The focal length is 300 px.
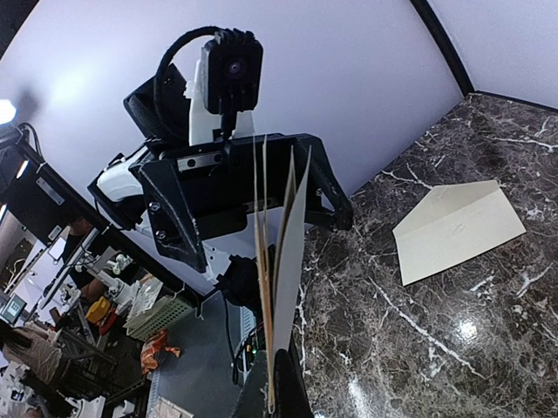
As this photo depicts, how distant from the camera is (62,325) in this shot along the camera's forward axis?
2.69 meters

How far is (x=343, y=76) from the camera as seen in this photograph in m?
0.65

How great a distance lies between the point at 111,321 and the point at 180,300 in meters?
2.26

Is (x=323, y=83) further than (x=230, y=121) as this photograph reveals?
Yes

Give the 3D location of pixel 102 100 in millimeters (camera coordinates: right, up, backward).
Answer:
(-399, 259, -600)

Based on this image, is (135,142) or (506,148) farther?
(135,142)

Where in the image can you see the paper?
(288, 252)

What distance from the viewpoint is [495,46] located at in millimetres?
465

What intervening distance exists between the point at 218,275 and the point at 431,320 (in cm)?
37.9

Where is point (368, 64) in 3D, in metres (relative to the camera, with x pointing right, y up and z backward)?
(0.237, 0.355, -0.643)

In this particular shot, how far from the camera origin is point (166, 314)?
847mm

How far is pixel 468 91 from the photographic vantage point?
0.67 m

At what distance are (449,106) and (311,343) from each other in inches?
28.24

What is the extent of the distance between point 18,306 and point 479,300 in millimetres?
3716

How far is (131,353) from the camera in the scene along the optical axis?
2.73m

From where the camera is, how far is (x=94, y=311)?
2.46 m

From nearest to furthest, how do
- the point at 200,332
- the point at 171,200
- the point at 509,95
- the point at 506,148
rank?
the point at 171,200 → the point at 506,148 → the point at 509,95 → the point at 200,332

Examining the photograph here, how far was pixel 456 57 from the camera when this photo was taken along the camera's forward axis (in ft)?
2.04
